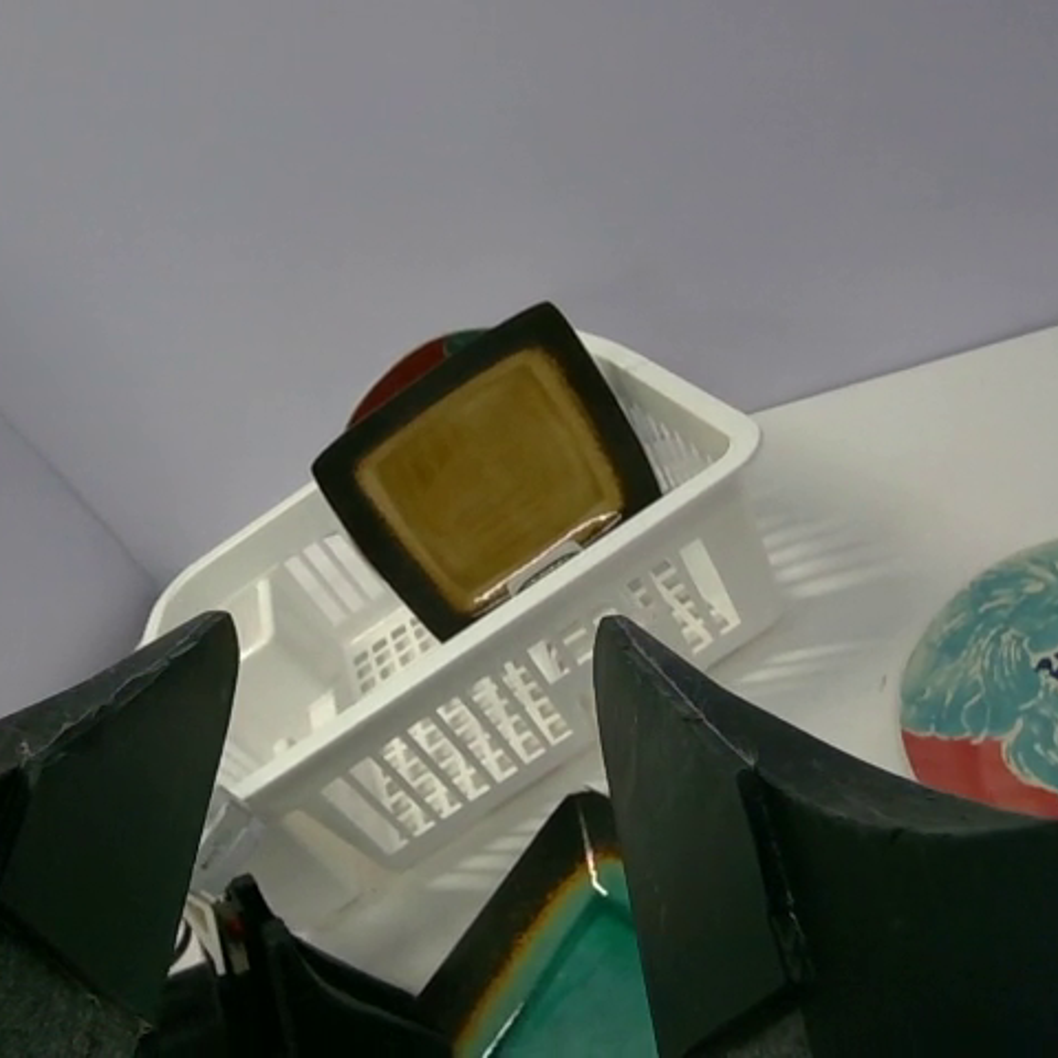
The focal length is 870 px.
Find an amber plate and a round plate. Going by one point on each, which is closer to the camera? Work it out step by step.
Amber plate: at (488, 483), depth: about 59.5 cm
Round plate: at (1032, 673), depth: about 41.3 cm
Compare the depths: 41.3 < 59.5
Closer to the camera: round plate
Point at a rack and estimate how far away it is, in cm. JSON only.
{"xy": [492, 706], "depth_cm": 50.2}
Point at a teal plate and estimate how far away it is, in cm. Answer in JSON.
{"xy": [580, 959], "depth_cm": 43.6}
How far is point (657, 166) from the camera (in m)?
0.61
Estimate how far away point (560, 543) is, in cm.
62.7
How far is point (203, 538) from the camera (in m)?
1.06
